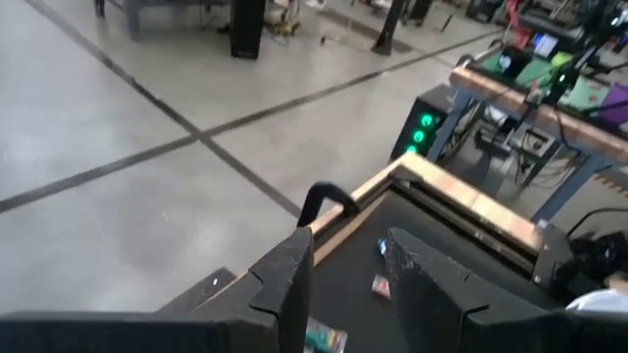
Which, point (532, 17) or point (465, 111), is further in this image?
point (532, 17)

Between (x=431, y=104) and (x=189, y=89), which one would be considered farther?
(x=189, y=89)

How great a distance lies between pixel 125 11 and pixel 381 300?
3419 mm

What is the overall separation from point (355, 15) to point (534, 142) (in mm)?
3606

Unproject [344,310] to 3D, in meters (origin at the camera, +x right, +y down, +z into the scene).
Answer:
(0.042, 0.190, 0.485)

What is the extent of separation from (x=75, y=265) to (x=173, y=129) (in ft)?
3.484

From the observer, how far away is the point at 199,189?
1.834 m

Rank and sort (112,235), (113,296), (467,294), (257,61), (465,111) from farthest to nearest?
(257,61)
(465,111)
(112,235)
(113,296)
(467,294)

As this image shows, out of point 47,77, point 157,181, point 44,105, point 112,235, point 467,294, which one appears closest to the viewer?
point 467,294

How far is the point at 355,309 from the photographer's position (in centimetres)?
49.0

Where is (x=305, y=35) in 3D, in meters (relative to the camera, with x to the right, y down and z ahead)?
(-0.101, -1.670, 4.166)

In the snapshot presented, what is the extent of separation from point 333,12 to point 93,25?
3.244 metres

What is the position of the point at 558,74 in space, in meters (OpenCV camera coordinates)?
(1.086, -0.452, 1.516)

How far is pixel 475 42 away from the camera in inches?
219.87

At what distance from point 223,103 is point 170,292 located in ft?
5.154

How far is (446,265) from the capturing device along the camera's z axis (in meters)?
0.077

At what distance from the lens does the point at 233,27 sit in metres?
3.160

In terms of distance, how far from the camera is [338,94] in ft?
10.283

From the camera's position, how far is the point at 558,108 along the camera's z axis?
143.2 cm

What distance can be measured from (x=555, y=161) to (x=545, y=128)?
1357mm

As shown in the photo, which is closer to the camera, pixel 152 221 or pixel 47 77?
pixel 152 221

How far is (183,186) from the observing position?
1829 mm

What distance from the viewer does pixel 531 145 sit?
2527mm
